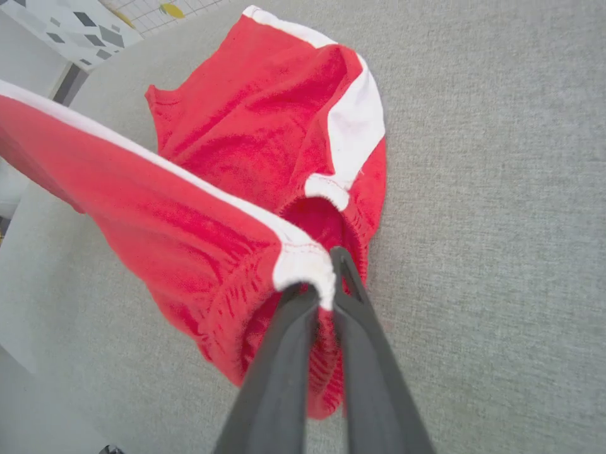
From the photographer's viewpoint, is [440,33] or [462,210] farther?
[440,33]

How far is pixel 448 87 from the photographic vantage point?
0.18m

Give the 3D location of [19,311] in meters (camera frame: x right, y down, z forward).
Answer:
(-0.350, 0.104, 0.384)

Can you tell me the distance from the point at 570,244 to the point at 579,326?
3.4 centimetres

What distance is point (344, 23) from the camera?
0.25 meters

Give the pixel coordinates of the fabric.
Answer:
[194,221]

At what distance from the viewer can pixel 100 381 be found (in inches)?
10.39

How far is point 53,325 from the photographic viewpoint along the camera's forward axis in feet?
1.08

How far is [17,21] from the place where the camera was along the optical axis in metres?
1.22

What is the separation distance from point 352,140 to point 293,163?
0.04 meters

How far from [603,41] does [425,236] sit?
0.14 metres

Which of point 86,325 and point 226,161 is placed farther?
point 86,325

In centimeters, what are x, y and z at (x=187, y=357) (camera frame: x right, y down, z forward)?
(-8.1, 9.2, 22.1)

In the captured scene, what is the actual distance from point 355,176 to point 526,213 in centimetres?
8.3

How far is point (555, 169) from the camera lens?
140 mm

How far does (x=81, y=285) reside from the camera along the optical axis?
1.037 ft

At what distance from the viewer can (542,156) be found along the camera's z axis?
145mm

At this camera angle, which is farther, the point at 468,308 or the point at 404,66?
the point at 404,66
